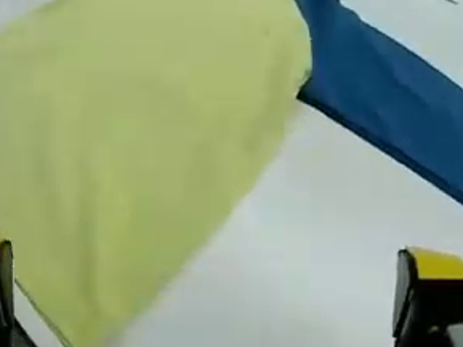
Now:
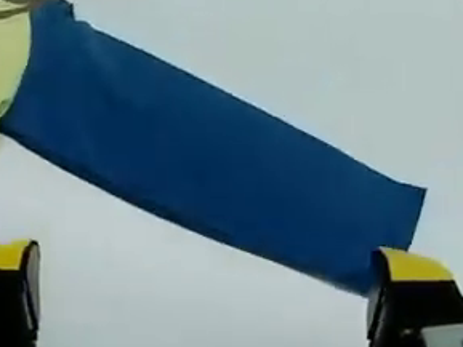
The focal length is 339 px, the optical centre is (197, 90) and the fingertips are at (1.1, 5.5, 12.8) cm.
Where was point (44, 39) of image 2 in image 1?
[318, 18]
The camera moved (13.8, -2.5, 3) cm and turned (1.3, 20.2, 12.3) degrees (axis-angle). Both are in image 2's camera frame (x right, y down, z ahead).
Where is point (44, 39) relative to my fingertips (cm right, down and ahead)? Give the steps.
In image 1: (318, 18)
Lens distortion: too large to triangulate
Depth by eye: about 30.9 cm
Right of the camera: about -15.3 cm
Down from the camera: about -5.2 cm
Offset = (right, down, depth) - fingertips = (-15.3, -5.2, 30.9) - (1.1, 5.5, 12.8) = (-16.4, -10.7, 18.1) cm
If I closed now, would that point be between the fingertips? no
